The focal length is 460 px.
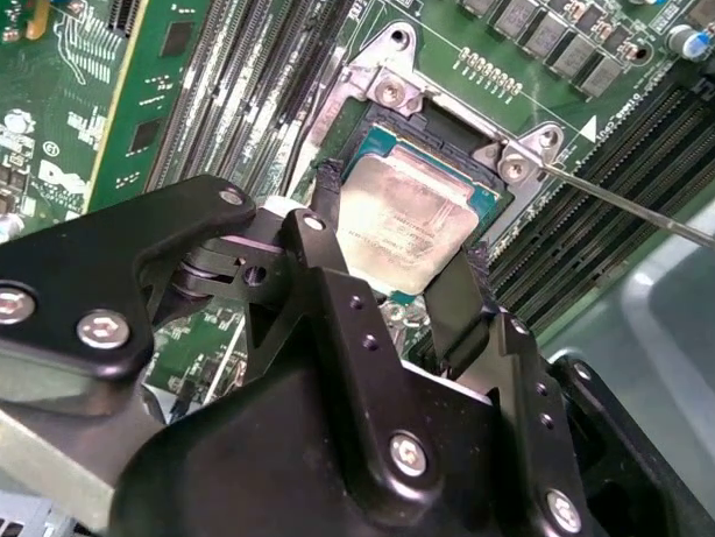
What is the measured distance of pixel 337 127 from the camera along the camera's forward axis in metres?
0.144

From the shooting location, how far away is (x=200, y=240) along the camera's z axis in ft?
0.302

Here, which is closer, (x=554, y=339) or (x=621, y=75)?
(x=621, y=75)

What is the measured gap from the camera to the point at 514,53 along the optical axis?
0.130 metres

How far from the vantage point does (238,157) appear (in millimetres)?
150

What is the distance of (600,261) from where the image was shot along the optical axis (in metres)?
0.169

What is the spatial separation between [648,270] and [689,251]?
0.015m

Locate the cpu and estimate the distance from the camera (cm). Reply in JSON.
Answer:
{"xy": [408, 213], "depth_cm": 14.0}

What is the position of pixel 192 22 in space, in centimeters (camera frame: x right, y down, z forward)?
(-4.3, -6.4, 11.8)

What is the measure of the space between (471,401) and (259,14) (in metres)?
0.113

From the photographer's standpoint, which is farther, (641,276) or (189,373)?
(189,373)

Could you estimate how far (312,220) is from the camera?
0.365 ft

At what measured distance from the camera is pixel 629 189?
0.152m

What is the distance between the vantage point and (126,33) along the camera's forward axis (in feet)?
0.402

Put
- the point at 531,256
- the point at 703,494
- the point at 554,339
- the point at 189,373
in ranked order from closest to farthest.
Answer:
the point at 703,494 < the point at 531,256 < the point at 554,339 < the point at 189,373

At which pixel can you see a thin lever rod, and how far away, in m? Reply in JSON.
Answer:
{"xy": [637, 209], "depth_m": 0.109}

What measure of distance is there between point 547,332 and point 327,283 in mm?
135

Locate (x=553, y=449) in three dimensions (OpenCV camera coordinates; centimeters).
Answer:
(3.4, 3.1, 7.9)

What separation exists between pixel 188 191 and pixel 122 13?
62 millimetres
